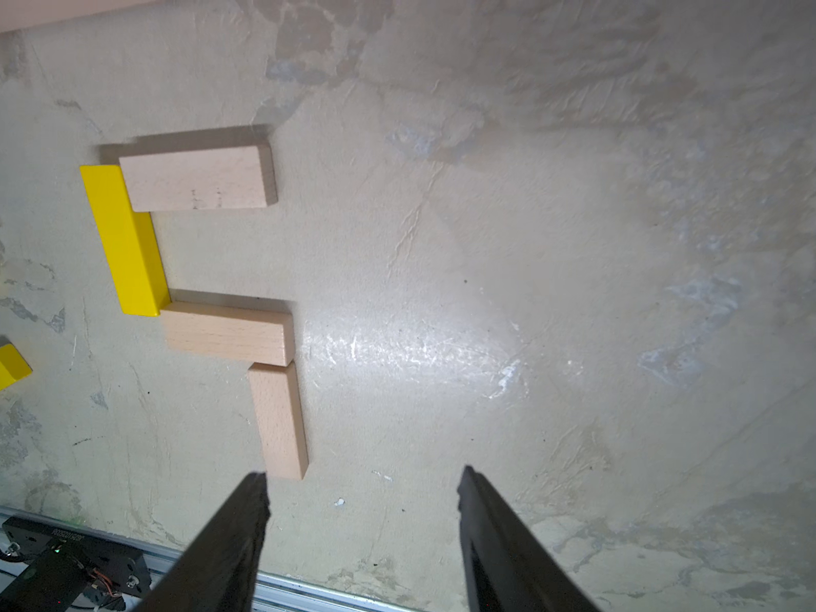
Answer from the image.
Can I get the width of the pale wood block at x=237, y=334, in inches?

1.3 in.

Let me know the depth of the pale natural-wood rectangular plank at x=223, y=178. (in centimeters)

18.8 cm.

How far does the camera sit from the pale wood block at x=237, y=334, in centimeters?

22.5 cm.

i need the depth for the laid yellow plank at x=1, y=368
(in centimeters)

30.1 cm.

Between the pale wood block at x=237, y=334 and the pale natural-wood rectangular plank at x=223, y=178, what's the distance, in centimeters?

9.0 cm.

